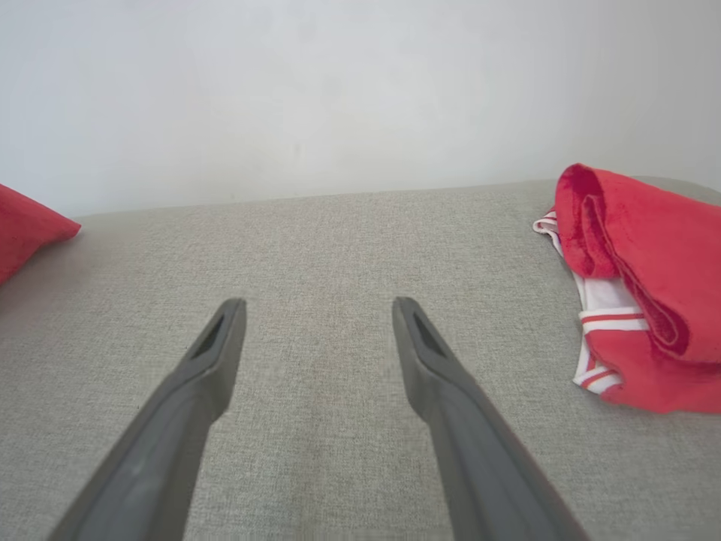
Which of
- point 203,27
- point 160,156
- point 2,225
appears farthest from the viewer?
point 160,156

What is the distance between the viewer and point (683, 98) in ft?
1.38

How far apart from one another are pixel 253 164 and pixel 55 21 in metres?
0.27

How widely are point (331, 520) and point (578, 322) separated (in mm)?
168

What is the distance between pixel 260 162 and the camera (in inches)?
19.55

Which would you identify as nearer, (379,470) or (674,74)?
(379,470)

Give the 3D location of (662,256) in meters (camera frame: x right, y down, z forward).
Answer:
(0.161, -0.007, 0.206)

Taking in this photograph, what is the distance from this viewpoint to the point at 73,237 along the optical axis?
34.0 centimetres

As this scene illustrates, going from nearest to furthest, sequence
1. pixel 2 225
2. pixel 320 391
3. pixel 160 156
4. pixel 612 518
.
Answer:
pixel 612 518 → pixel 320 391 → pixel 2 225 → pixel 160 156

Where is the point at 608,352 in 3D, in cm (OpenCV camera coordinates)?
(12.0, 4.0, 18.3)

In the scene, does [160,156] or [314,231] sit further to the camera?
[160,156]

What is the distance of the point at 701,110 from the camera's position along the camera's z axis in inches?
16.79

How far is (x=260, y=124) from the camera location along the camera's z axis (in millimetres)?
466

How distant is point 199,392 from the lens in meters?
0.07

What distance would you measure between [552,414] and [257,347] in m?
0.16

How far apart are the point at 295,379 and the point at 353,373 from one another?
3.1cm

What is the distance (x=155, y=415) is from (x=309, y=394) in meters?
0.13

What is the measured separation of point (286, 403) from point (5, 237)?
0.29 meters

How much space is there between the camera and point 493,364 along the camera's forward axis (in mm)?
195

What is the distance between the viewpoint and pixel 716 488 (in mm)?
147

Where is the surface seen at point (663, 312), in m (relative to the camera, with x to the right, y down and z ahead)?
(0.143, 0.020, 0.180)

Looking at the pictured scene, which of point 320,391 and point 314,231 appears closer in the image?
point 320,391

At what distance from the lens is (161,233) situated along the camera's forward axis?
333mm
